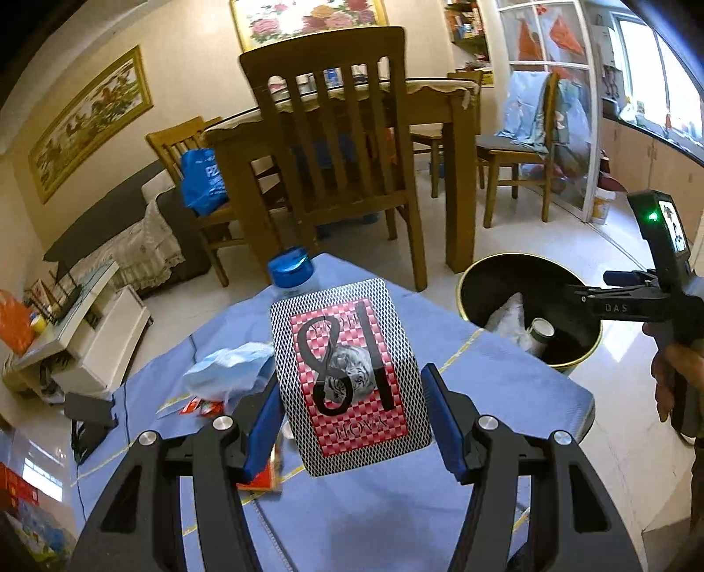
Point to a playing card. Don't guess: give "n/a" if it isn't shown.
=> (348,379)
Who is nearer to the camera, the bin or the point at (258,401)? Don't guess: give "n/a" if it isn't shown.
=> The point at (258,401).
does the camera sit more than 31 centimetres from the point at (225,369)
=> No.
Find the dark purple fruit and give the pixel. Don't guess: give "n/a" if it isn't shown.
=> n/a
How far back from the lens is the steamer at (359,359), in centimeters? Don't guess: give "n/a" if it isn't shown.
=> n/a
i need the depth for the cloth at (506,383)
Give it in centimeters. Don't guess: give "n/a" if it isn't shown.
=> 22.6 centimetres.
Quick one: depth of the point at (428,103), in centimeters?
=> 62.4 centimetres.
